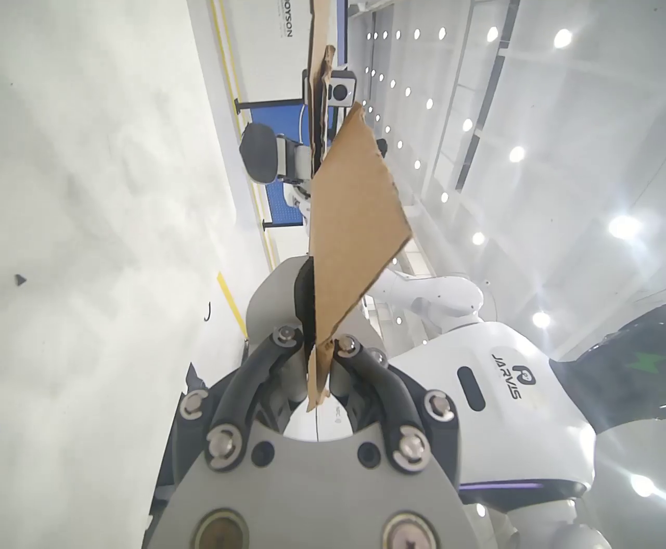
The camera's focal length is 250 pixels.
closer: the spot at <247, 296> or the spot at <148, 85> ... the spot at <148, 85>
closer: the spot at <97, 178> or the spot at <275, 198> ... the spot at <97, 178>
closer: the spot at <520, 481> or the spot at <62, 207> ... the spot at <62, 207>
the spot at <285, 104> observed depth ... 257.4 centimeters
